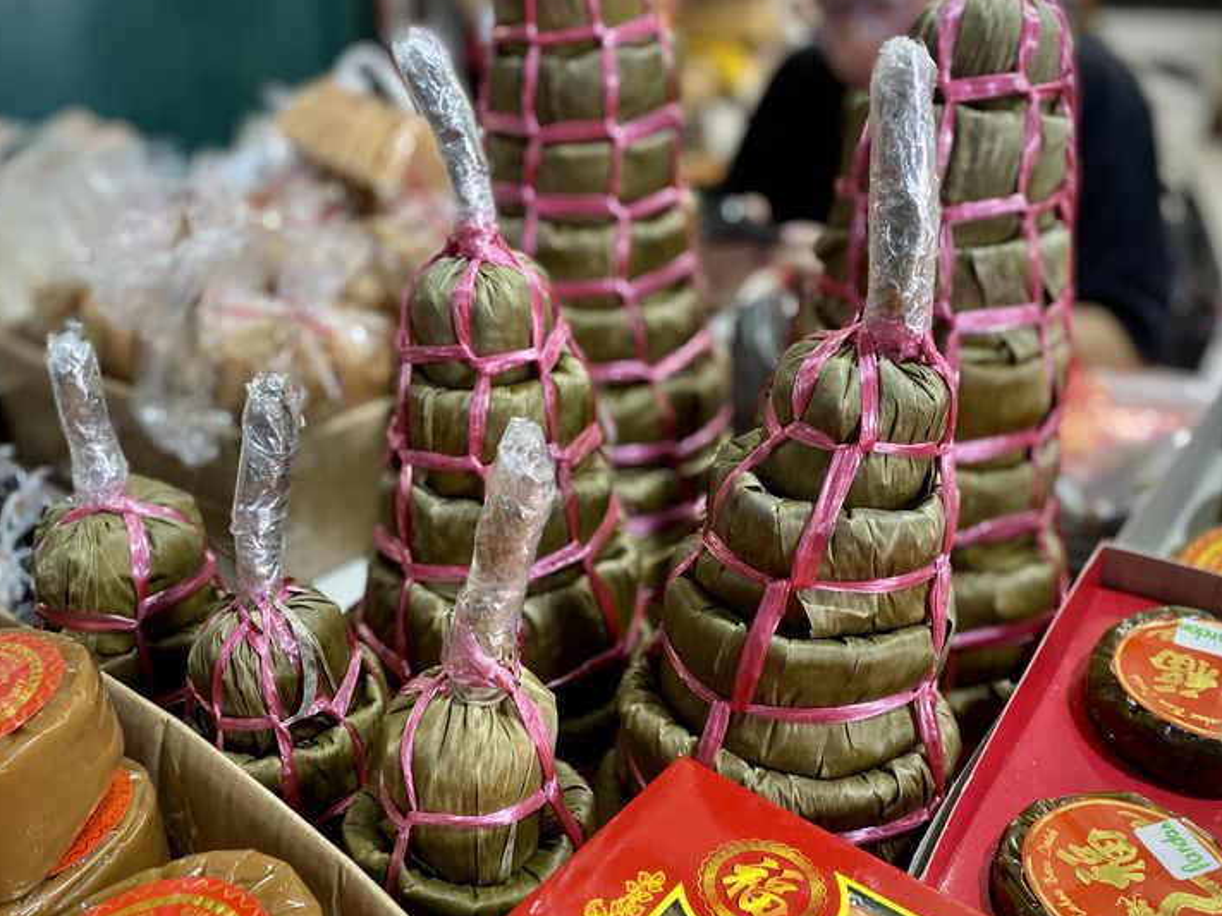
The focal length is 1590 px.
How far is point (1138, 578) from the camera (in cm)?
97.7
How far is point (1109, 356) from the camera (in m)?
1.670
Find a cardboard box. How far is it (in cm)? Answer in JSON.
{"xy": [315, 483], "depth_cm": 124.1}
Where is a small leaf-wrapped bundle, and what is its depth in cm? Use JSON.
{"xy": [827, 549], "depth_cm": 77.8}
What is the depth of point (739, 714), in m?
0.819
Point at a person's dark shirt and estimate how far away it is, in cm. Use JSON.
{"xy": [1104, 188], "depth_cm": 162.1}
